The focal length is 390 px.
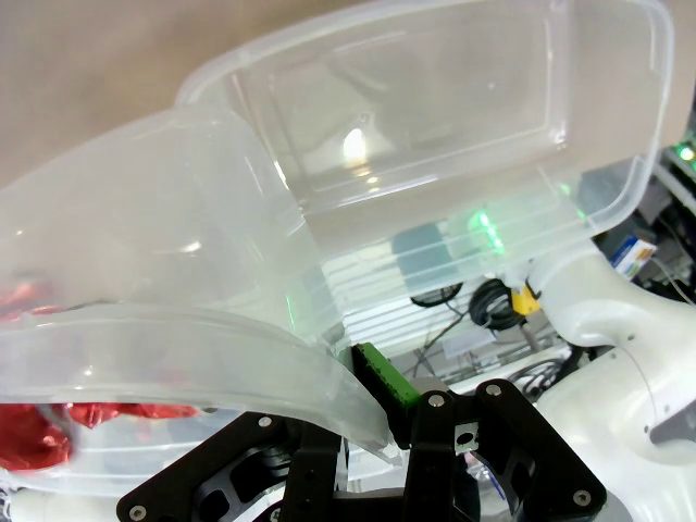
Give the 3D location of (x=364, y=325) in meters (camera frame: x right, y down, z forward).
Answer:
(0.022, 0.108, 0.735)

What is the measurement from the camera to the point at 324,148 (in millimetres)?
312

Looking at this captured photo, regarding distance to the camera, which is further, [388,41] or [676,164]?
[676,164]

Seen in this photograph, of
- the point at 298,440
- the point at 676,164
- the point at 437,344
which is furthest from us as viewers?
the point at 676,164

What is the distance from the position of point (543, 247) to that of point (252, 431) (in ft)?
0.98

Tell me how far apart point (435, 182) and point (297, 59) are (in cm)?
16.9

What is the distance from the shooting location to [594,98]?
1.018 ft

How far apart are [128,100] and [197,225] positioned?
0.381ft

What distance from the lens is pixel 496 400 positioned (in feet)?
0.34

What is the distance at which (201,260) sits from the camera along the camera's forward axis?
1.042 feet

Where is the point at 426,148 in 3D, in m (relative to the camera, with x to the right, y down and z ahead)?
(0.064, -0.104, 0.328)

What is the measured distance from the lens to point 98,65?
217mm

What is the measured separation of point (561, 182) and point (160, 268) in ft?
1.27

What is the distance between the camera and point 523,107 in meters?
0.31

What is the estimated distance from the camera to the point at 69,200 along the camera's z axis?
267mm

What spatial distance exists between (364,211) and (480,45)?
0.595 feet

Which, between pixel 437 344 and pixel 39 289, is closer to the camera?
pixel 39 289

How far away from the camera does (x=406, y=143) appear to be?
0.32 meters

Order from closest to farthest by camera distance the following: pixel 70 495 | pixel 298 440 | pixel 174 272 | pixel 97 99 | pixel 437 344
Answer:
pixel 298 440 → pixel 97 99 → pixel 174 272 → pixel 70 495 → pixel 437 344

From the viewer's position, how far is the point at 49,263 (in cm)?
28.8

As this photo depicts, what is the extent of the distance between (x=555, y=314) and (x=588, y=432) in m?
0.17

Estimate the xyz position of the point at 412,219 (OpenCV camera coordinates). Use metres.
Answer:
(0.058, -0.048, 0.381)

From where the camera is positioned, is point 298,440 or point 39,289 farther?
point 39,289
